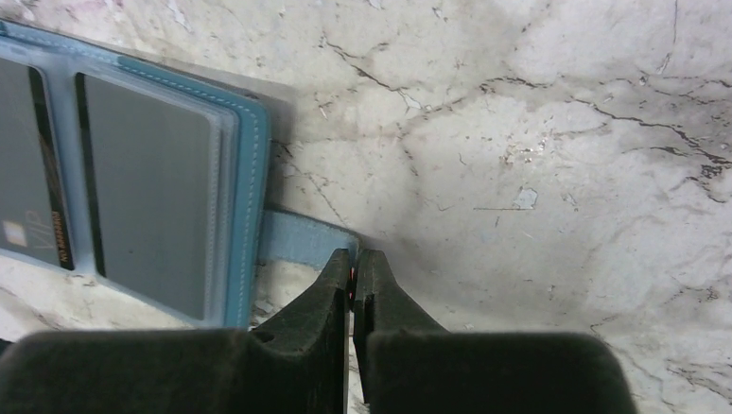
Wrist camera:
how far away is the surface at column 230, row 284 from the camera in this shot
Tell me briefly.
About 6.2 in.
How much distance separates the camera from the surface at column 728, row 35? Tell me briefly.
The camera is 4.0 in from the surface at column 728, row 35.
What is the Euclidean distance between the surface at column 728, row 35 and the surface at column 526, row 216? Tell me briefly.
The distance is about 2.8 in.
The surface at column 497, row 199 — depth? Tell me briefly.
I'd say 5.3 in.
The surface at column 173, row 66 is how far from the surface at column 230, row 284? Tell me briefly.
Approximately 3.2 in.
What distance separates the surface at column 376, row 143 from the camera? Tell me briefly.
Roughly 5.3 in from the viewpoint.
distance camera the surface at column 526, row 216
Tell me briefly.
It's 5.3 in away.
Tell me how far into the scene the surface at column 407, row 136 sits, measured from the camera. Tell me briefly.
Roughly 5.2 in from the viewpoint.
